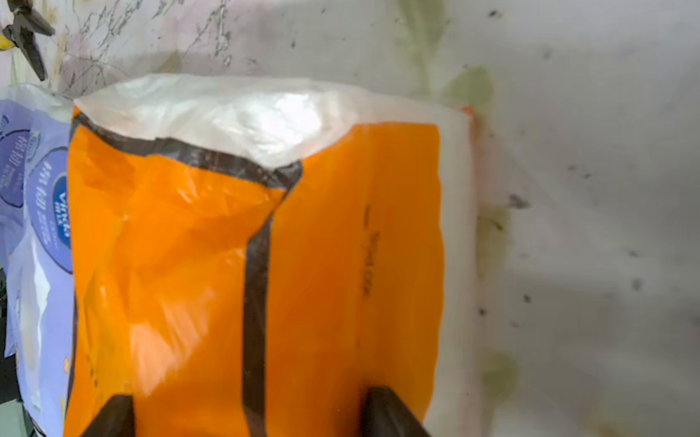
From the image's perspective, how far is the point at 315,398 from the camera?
8.0cm

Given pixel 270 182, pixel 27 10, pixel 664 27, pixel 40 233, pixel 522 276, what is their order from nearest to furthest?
pixel 270 182 → pixel 664 27 → pixel 522 276 → pixel 40 233 → pixel 27 10

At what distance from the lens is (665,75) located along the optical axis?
0.330 ft

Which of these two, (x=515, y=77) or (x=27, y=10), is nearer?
(x=515, y=77)

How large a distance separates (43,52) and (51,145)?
0.214 metres

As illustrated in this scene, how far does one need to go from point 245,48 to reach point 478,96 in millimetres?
92

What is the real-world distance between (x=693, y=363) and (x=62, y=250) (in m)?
0.172

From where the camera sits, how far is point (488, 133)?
0.120m

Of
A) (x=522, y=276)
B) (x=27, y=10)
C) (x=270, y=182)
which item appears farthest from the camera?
(x=27, y=10)

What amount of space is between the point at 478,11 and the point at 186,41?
0.130 metres

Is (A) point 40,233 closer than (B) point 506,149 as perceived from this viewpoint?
No

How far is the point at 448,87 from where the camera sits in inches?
4.84

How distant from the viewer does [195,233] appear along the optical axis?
79mm

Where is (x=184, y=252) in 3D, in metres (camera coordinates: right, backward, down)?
(-0.032, -0.079, 0.006)

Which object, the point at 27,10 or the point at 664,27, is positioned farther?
the point at 27,10

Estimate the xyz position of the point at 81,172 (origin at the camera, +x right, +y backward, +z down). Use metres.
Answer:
(-0.070, -0.099, -0.011)

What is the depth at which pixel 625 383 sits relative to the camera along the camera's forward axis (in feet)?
0.368

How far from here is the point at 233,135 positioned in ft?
0.271

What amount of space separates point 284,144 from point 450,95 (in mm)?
61

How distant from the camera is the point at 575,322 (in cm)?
11.5

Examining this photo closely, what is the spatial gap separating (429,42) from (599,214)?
5.6 cm

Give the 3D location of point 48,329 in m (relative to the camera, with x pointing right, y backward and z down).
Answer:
(-0.122, -0.155, 0.043)

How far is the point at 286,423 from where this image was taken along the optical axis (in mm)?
79
